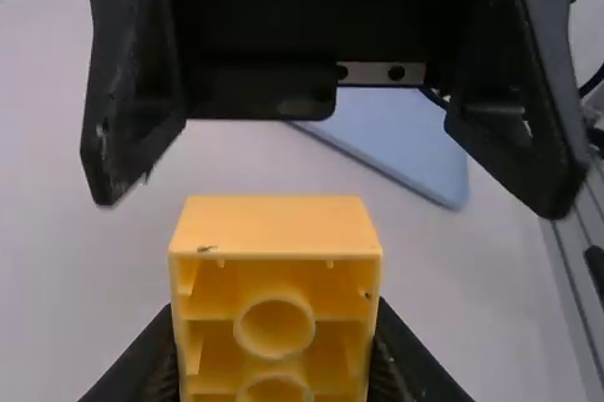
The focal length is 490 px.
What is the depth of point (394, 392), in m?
0.066
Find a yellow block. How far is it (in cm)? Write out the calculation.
Position in the image: (277, 227)
Edge pixels: (172, 319), (376, 319)
Size in the image = 376 - 172 = 204 px
True size: about 3.2 cm
Distance = focal length * true size / size in the image = 490 * 3.2 / 204 = 7.7 cm
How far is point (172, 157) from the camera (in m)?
0.432
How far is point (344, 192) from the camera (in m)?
0.491
